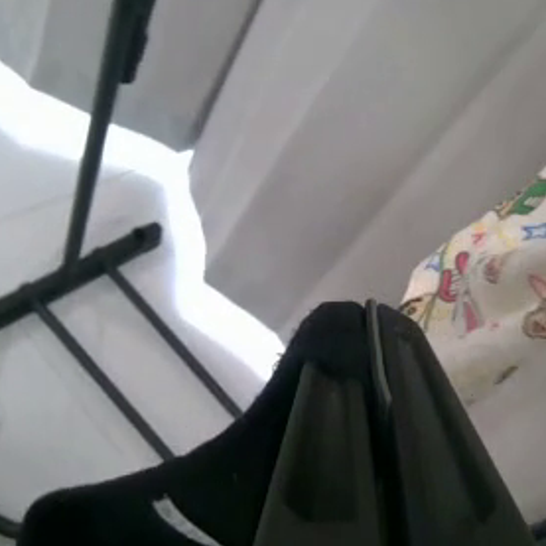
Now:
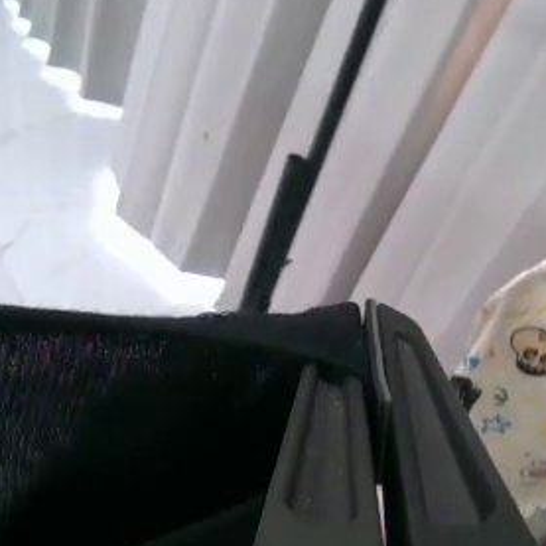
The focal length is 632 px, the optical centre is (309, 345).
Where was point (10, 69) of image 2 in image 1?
out of view
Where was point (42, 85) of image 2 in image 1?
out of view
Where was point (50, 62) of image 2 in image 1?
out of view
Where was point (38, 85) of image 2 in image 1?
out of view
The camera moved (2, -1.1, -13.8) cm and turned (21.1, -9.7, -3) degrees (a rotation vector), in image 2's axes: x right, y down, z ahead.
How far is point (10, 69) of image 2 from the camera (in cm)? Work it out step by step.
Match in image 1: out of view, so can't triangulate
Depth ~ 197.5 cm
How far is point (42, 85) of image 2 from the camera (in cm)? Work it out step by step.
Match in image 1: out of view, so can't triangulate
Depth ~ 195.8 cm
